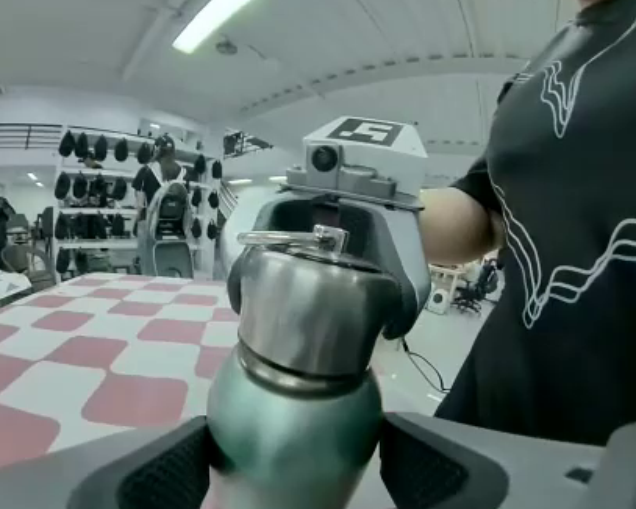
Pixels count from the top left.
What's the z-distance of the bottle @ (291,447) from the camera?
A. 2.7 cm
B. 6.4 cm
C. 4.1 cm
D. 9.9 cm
B. 6.4 cm
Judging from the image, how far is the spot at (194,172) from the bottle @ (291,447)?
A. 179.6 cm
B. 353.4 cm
B. 353.4 cm
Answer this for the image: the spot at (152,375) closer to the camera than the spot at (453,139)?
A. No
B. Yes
B. Yes
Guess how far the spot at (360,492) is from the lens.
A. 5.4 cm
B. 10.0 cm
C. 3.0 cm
B. 10.0 cm
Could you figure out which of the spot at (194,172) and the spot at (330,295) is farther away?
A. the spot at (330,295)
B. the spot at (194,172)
B. the spot at (194,172)
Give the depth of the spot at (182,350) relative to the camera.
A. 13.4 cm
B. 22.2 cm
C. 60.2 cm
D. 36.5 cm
B. 22.2 cm
